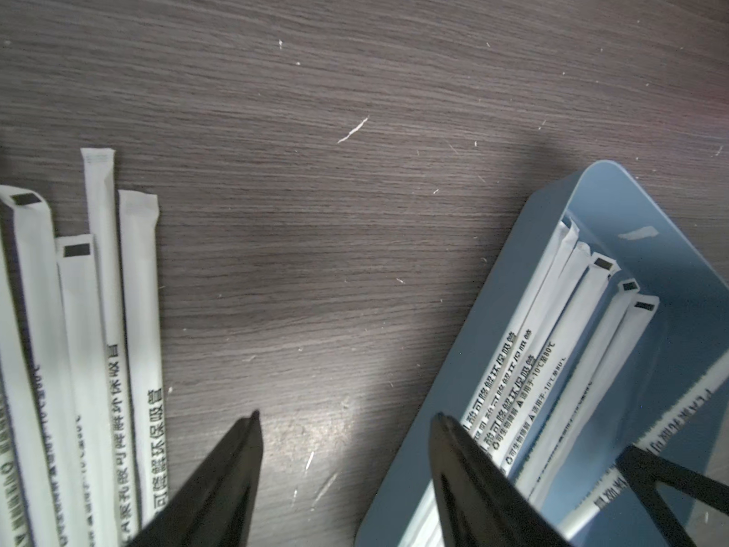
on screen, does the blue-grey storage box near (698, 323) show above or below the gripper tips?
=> In the photo, the blue-grey storage box near (698, 323) is above the gripper tips.
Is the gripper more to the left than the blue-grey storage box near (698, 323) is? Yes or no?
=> yes
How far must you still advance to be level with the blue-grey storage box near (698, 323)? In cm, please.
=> The blue-grey storage box near (698, 323): 12.0 cm.
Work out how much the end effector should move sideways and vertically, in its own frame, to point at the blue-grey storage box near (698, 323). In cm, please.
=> Go 26.6 cm right and 5.0 cm down.
